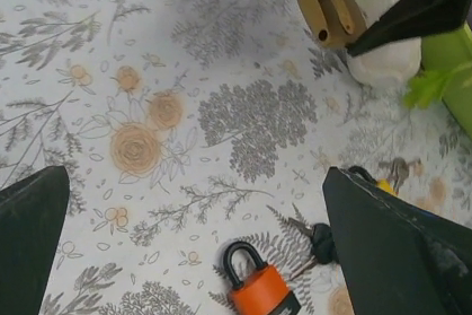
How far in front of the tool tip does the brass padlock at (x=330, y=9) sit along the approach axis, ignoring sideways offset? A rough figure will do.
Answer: 20 cm.
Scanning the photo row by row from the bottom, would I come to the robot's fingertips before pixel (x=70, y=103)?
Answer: Yes.
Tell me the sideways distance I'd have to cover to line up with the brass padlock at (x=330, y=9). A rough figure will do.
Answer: Right 10 cm.
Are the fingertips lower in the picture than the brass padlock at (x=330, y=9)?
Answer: Yes.
